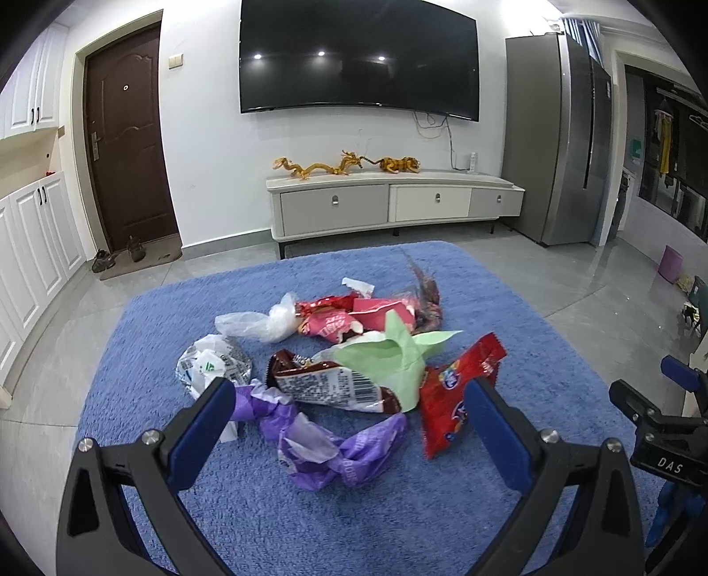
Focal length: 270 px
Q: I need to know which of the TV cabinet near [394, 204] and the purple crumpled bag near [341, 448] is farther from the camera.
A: TV cabinet
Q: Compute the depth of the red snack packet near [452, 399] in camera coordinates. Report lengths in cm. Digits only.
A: 16.5
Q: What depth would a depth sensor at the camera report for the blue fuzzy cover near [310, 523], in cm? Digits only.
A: 13.0
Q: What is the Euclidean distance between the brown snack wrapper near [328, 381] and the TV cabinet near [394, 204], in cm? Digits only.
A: 138.4
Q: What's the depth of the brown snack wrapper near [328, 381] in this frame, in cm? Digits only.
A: 18.7
